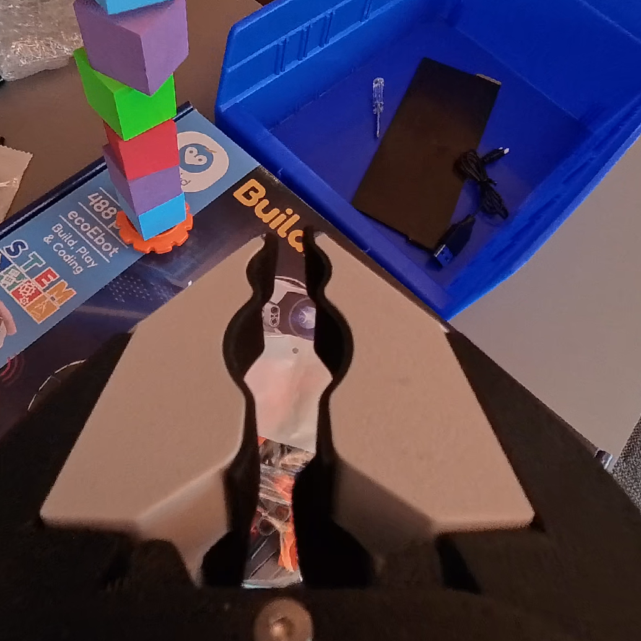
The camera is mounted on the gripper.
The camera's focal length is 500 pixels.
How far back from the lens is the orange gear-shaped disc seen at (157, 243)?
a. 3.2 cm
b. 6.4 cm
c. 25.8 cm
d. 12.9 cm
c. 25.8 cm
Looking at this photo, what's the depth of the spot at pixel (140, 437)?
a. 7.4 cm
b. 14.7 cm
a. 7.4 cm
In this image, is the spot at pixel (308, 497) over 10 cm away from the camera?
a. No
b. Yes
b. Yes
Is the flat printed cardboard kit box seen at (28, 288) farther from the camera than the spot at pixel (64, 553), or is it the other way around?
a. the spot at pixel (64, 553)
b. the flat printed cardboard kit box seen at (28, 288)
b. the flat printed cardboard kit box seen at (28, 288)
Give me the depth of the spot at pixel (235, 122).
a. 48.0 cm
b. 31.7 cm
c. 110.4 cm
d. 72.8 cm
b. 31.7 cm
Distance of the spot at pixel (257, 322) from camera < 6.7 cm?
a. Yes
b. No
b. No
